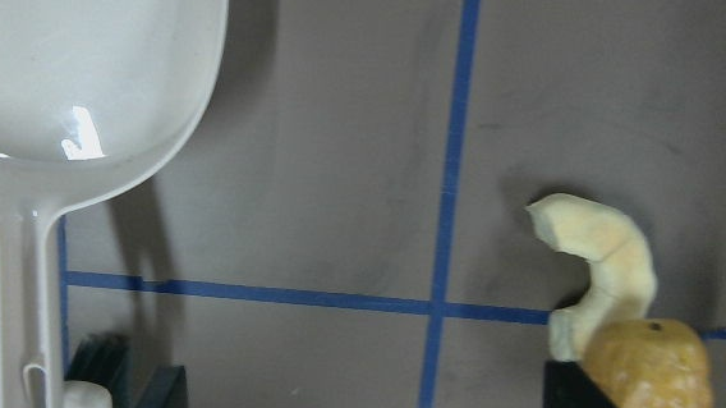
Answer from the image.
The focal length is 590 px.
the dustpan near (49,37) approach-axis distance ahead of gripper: 19.4 cm
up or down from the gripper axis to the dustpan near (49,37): up
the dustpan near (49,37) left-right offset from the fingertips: 17.1 cm to the left
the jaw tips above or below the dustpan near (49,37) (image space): below
